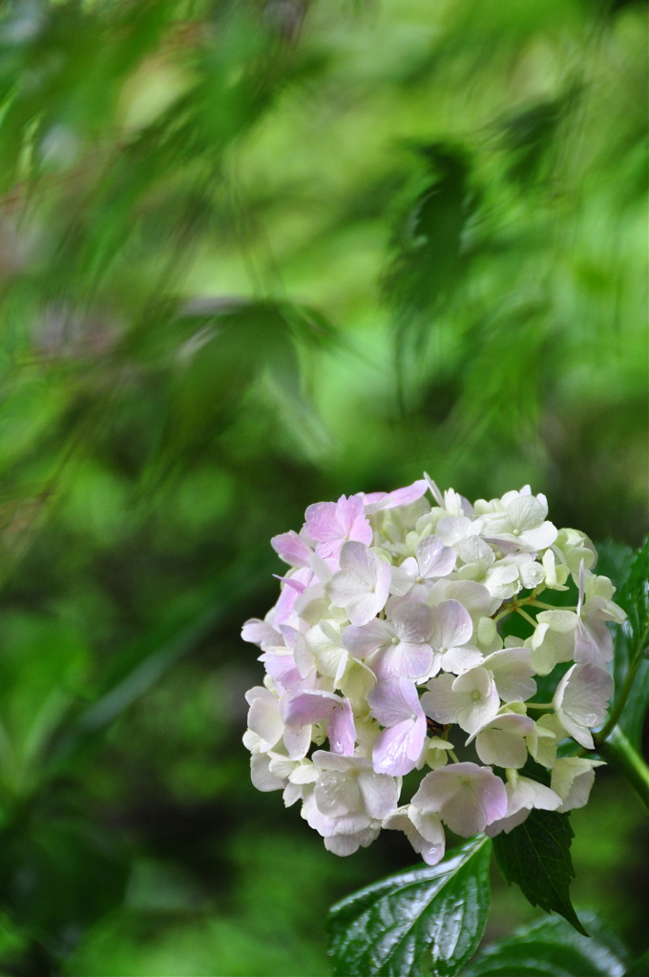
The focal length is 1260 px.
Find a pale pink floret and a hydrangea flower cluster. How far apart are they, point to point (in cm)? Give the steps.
Pale pink floret: at (595, 623), depth ≈ 46.7 cm
Hydrangea flower cluster: at (428, 666), depth ≈ 43.2 cm
Gap across the image ≈ 6.6 cm
Depth gap = 46.7 − 43.2 = 3.5 cm
Total distance = √(gap across the image² + depth gap²) = √(6.6² + 3.5²) = 7.5 cm
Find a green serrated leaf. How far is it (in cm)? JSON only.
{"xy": [540, 862], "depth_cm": 46.7}
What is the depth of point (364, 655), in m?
0.440
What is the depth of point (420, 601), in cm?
44.2
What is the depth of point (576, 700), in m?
0.448
